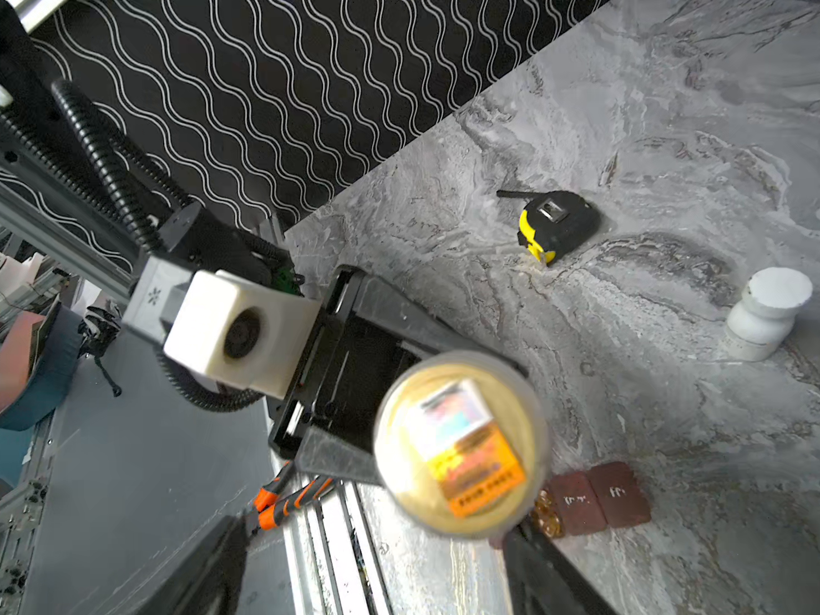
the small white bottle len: 7.2 cm
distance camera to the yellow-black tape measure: 39.7 cm
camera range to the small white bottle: 24.7 cm
